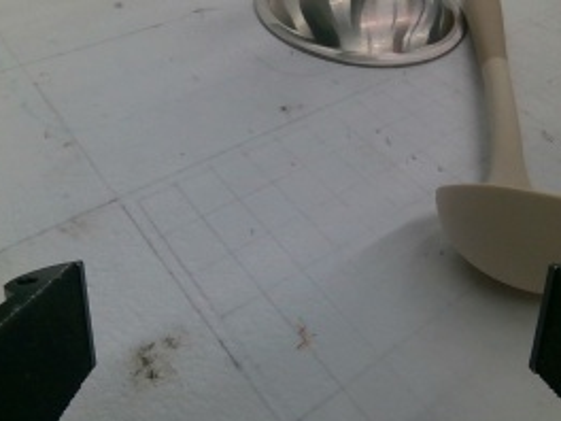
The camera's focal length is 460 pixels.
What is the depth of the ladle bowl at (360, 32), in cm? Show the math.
Real size ≈ 12.6 cm
Edges: (275, 34), (462, 34)
Apparent size = 462 - 275 = 187 px
Depth = focal length × real size / apparent size = 460 × 12.6 / 187 = 31.0 cm
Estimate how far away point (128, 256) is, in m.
0.193
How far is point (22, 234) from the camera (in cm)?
19.6
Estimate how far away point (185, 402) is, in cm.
15.9
